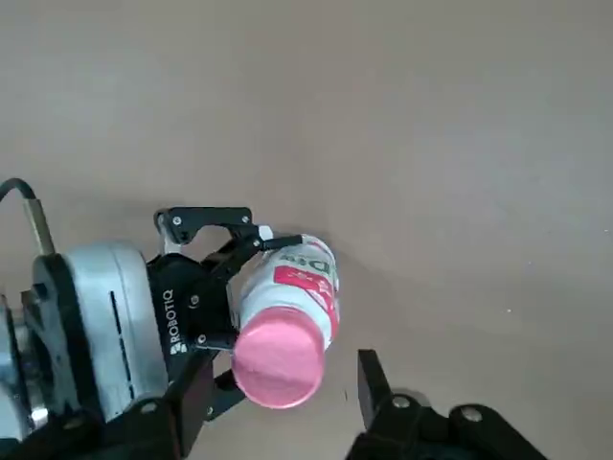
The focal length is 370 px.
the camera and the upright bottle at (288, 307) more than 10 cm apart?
yes
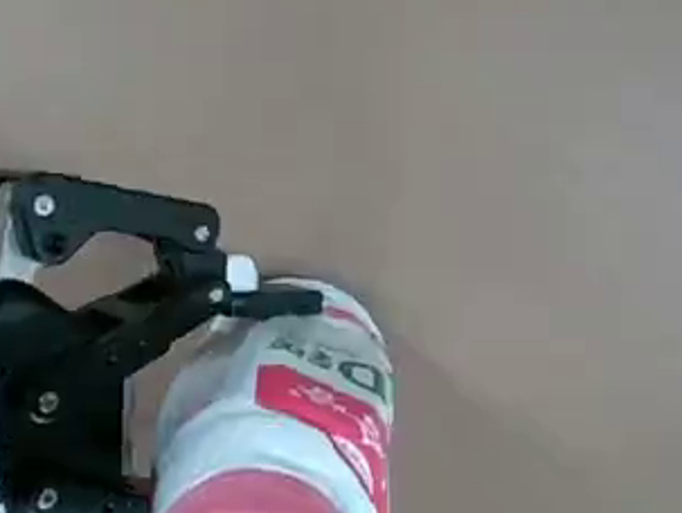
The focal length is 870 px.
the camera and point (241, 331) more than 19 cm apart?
yes
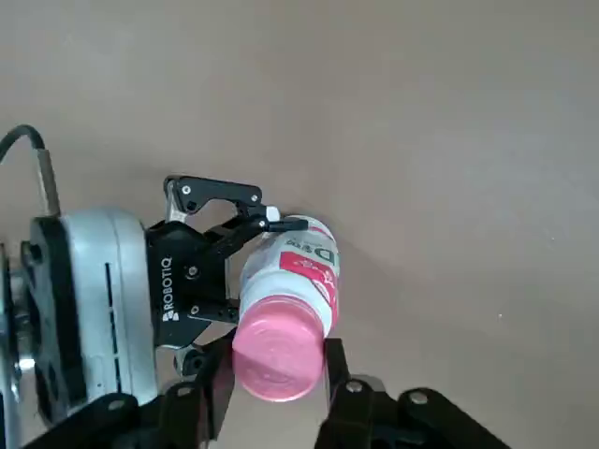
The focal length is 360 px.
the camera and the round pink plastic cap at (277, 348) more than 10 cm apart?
yes
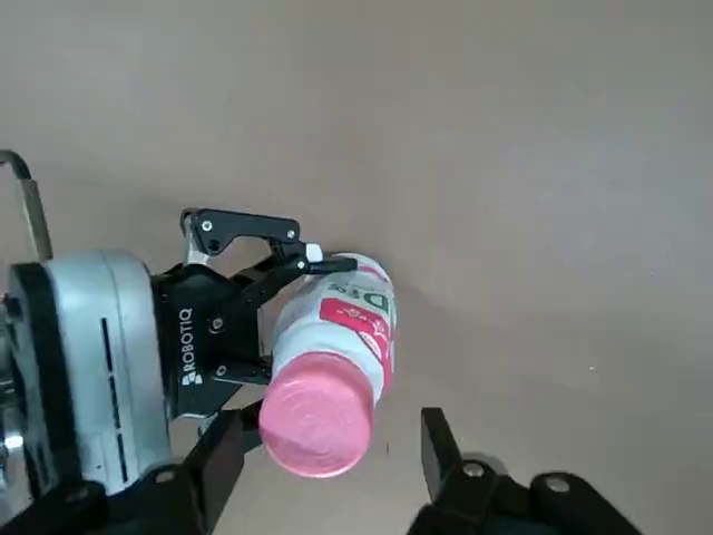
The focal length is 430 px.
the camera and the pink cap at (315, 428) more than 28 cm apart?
no
